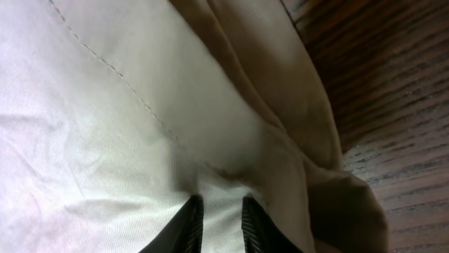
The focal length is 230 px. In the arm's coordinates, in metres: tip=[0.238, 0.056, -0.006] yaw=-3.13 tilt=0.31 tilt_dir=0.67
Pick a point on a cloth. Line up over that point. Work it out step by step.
Cloth: pixel (165, 108)
Where the gripper would land: (222, 209)
Gap right in the picture ≈ -0.019 m
Gap up in the picture ≈ 0.044 m
Picture right, in the arm's axes = (cos(yaw), sin(yaw)) = (cos(-3.13), sin(-3.13)) = (-1.000, -0.012)
Picture up, in the arm's axes = (-sin(yaw), cos(yaw)) = (0.012, -1.000)
Move = gap right × picture right + gap up × picture up = -0.019 × (-1.000, -0.012) + 0.044 × (0.012, -1.000) = (0.020, -0.044) m
New position = tip + move = (0.238, 0.056) + (0.020, -0.044) = (0.258, 0.012) m
Length of the move = √(0.020² + (-0.044)²) = 0.048 m
Lined up before moving (within 0.02 m)? 0.048 ≥ 0.02, so no
